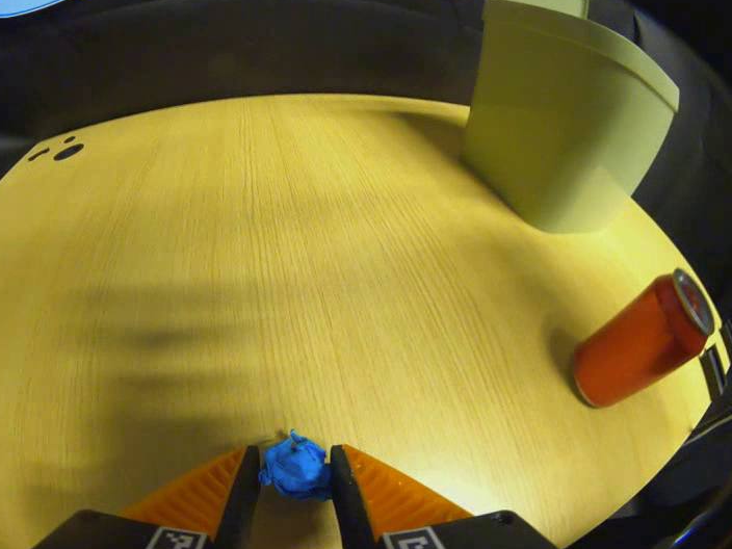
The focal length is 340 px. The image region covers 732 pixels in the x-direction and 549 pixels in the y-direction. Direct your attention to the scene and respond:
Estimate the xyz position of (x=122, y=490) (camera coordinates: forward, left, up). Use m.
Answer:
(0.098, 0.115, -0.122)

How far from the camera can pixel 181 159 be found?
0.300 metres

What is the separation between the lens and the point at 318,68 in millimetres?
442

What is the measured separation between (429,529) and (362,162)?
34.6cm

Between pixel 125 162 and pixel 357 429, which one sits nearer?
pixel 357 429

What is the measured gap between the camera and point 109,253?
0.648ft

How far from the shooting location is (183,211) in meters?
0.241

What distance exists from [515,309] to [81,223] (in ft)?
1.221

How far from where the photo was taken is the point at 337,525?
11.3cm

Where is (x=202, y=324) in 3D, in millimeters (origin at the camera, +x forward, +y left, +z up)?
(176, 95, -33)

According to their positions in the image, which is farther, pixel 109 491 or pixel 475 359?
pixel 475 359

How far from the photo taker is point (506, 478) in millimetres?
146

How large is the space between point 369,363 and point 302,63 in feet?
1.661

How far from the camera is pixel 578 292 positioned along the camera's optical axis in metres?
0.267

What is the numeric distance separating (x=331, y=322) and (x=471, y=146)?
32.5 centimetres

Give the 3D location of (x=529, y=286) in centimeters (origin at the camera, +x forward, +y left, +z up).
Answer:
(25.6, -13.8, -0.8)

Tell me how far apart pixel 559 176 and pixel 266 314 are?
29.5 centimetres

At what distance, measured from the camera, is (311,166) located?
0.315m

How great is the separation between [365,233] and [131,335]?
0.607ft

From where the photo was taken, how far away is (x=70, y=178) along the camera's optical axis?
0.261m

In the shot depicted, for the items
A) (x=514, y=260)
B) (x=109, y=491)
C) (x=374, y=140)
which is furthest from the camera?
(x=374, y=140)

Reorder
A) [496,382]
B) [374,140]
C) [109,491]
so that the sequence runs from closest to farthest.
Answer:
1. [109,491]
2. [496,382]
3. [374,140]
